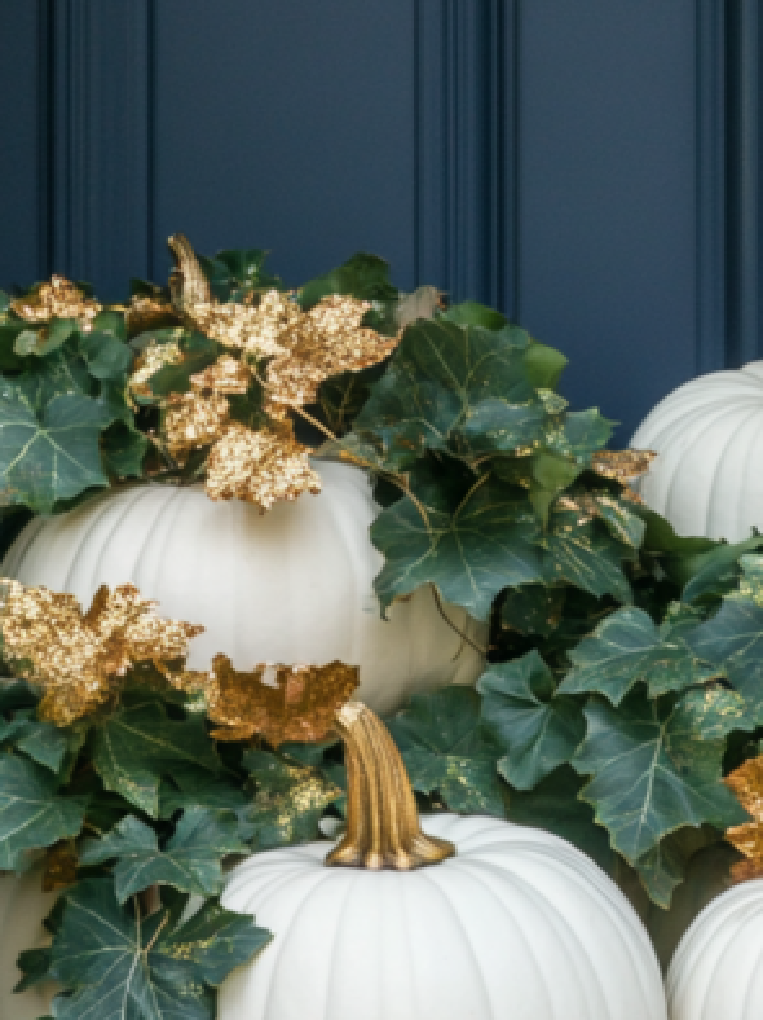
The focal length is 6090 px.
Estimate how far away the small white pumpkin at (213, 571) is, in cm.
365.2
